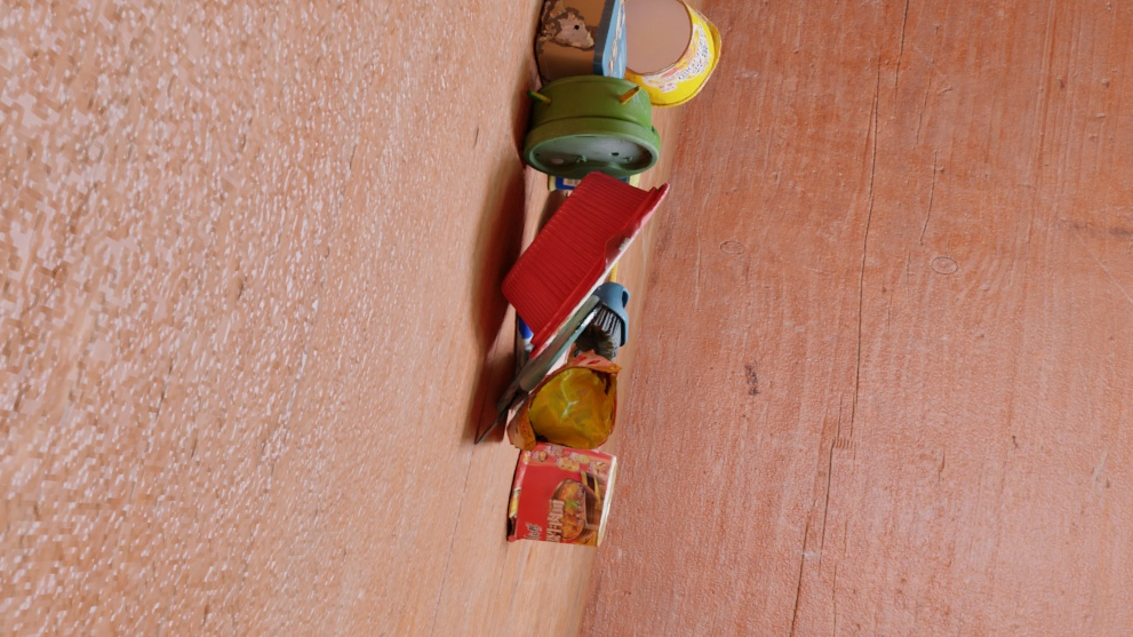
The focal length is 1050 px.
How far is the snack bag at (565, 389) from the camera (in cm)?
98.8
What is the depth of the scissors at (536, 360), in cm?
96.0
